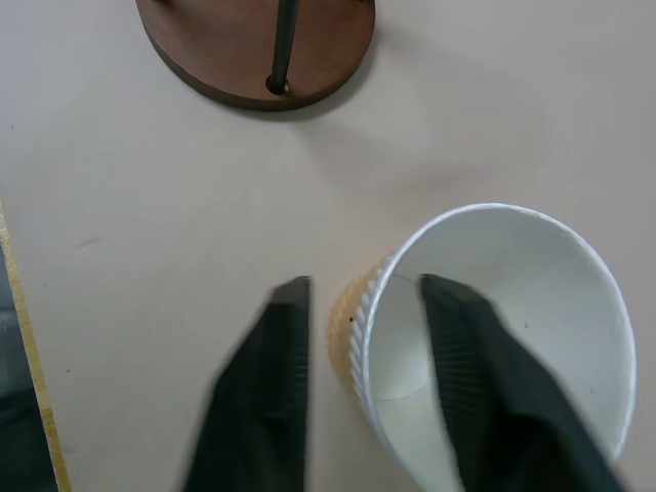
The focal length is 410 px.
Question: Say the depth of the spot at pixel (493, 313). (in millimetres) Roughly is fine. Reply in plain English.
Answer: It's 76 millimetres away.

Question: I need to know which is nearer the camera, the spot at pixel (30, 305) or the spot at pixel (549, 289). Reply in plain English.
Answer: The closer one is the spot at pixel (549, 289).

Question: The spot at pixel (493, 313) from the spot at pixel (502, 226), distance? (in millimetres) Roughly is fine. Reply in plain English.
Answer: Roughly 46 millimetres.

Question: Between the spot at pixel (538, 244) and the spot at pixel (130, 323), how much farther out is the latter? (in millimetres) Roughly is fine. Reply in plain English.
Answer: 43 millimetres.

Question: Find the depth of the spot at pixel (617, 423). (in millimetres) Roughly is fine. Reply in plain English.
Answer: It's roughly 101 millimetres from the lens.

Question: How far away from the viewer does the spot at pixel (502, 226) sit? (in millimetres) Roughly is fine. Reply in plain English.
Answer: Its depth is about 114 millimetres.

